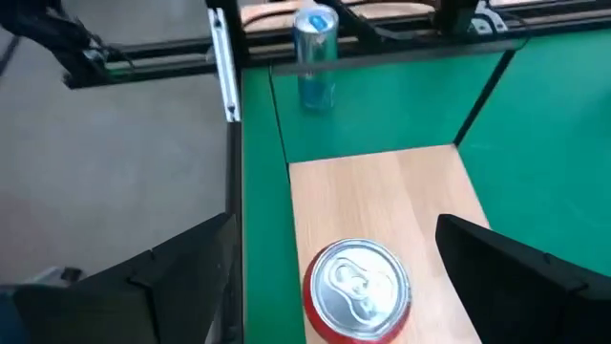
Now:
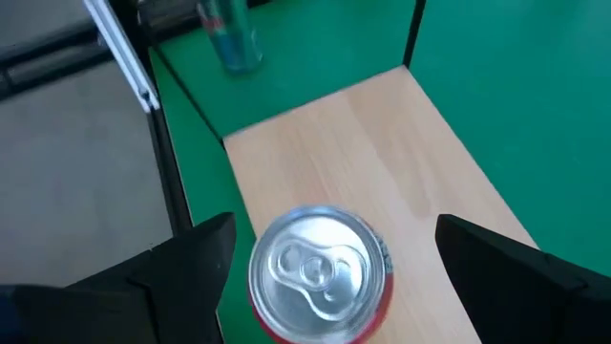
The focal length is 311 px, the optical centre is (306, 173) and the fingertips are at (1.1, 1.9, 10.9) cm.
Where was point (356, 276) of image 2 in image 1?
[386, 296]
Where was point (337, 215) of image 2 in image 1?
[380, 250]
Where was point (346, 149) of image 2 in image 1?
[387, 200]
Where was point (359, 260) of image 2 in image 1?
[390, 285]
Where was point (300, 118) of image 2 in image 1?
[356, 165]
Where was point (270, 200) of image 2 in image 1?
[317, 222]
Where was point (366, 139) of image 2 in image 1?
[406, 197]
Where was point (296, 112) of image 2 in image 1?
[354, 159]
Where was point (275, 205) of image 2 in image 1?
[320, 227]
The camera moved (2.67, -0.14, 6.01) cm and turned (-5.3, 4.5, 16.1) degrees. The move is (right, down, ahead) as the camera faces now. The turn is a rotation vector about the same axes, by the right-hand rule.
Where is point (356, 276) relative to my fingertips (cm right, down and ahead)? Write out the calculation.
In image 1: (386, 296)
Lens distortion: small
With the camera's turn undone = (386, 296) rotated by (5.3, -4.5, -16.1) degrees = (384, 240)
Shift in y = 240 - 276 = -36 px
Pixels from centre = 240 - 173 = 67 px
Depth = (focal length × move down - pixels from centre × move ahead) / shift = (311 × (-0.14) - 67 × 6.01) / (-36) = (-43.54 - 402.67) / (-36) = -446.21 / (-36) = 12.4 cm
Right of the camera = (x - centre x) × depth / focal length = (356 - 306) × 12.4 / 311 = 2.0 cm
Down from the camera = (y - centre y) × depth / focal length = (276 - 173) × 12.4 / 311 = 4.1 cm
From the fingertips = (right, down, depth) - fingertips = (2.0, 4.1, 12.4) - (1.1, 1.9, 10.9) = (0.9, 2.2, 1.5) cm
Would closing now pinch that exact spot? no
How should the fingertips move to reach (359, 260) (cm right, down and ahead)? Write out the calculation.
In image 1: (390, 285)
Lens distortion: small
With the camera's turn undone = (390, 285) rotated by (5.3, -4.5, -16.1) degrees = (385, 229)
Shift in y = 229 - 260 = -31 px
Pixels from centre = 229 - 173 = 56 px
Depth = (focal length × move down - pixels from centre × move ahead) / shift = (311 × (-0.14) - 56 × 6.01) / (-31) = (-43.54 - 336.56) / (-31) = -380.1 / (-31) = 12.3 cm
Right of the camera = (x - centre x) × depth / focal length = (359 - 306) × 12.3 / 311 = 2.1 cm
Down from the camera = (y - centre y) × depth / focal length = (260 - 173) × 12.3 / 311 = 3.4 cm
From the fingertips = (right, down, depth) - fingertips = (2.1, 3.4, 12.3) - (1.1, 1.9, 10.9) = (1.0, 1.5, 1.4) cm
Would closing now pinch that exact spot? no
